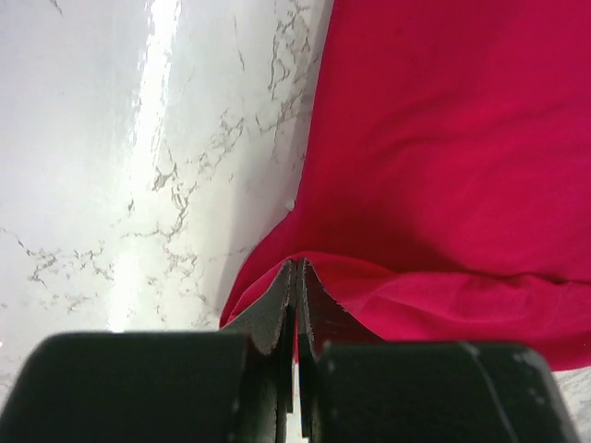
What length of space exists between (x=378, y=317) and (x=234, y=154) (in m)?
0.152

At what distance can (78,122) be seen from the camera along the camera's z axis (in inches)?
6.45

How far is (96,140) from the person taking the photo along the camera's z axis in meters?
0.170

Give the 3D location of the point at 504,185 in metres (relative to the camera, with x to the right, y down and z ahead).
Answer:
(0.125, -0.023, 0.221)

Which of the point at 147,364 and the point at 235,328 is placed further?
the point at 235,328

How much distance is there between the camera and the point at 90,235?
0.198 metres

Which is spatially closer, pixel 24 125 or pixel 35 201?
pixel 24 125

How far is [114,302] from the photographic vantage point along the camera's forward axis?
0.745ft

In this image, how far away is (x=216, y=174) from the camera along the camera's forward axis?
0.621 ft

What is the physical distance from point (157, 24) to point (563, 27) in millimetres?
187

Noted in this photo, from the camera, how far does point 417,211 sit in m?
0.220

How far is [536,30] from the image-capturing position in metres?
0.170

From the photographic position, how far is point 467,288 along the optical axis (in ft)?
0.848

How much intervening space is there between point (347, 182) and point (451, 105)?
0.067 metres

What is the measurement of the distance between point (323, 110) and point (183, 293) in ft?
0.473

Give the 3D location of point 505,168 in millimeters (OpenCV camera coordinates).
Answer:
(123, -33, 215)

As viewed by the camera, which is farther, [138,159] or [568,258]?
[568,258]

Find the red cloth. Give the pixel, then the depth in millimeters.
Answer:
(443, 166), 207 millimeters
